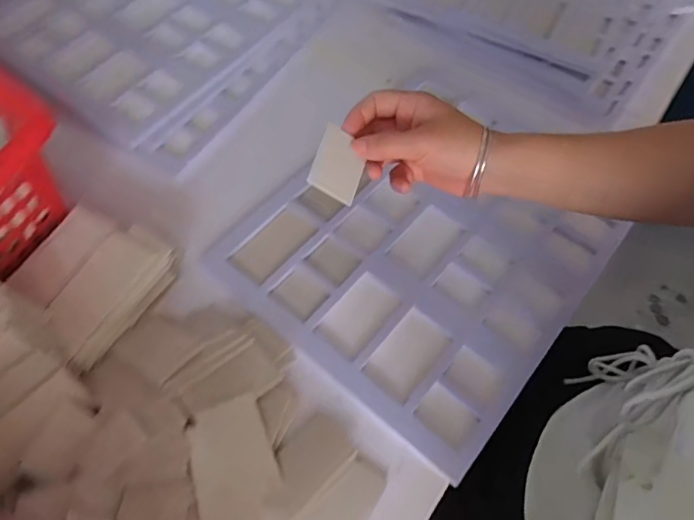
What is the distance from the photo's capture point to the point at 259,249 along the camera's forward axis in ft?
1.857

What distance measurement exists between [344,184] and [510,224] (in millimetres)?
271

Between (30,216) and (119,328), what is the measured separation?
14.0 cm

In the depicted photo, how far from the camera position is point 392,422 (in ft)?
1.554

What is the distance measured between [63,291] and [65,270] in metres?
0.027

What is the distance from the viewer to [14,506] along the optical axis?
0.405 m

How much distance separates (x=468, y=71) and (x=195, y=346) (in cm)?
52.9

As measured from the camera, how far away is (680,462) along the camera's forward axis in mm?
262

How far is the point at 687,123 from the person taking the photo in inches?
14.52

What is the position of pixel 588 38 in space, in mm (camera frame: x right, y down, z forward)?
(336, -308, 693)

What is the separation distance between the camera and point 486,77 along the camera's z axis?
2.321 ft

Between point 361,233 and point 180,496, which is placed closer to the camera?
point 180,496

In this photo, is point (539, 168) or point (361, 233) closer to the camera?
point (539, 168)

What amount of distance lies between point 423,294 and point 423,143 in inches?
8.21

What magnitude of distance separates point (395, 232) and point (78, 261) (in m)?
0.338

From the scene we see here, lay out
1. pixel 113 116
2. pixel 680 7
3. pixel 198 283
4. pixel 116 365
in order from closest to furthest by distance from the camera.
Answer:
pixel 116 365
pixel 198 283
pixel 113 116
pixel 680 7

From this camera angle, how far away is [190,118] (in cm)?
65.6

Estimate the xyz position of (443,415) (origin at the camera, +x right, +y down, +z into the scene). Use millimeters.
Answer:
(93, 149, 477)

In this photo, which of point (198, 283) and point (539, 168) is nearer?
point (539, 168)

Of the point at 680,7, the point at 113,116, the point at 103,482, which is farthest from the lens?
the point at 680,7

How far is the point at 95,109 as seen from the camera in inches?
24.87

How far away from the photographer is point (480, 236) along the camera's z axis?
586 millimetres

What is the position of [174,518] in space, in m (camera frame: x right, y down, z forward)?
(-0.141, 0.211, 0.405)
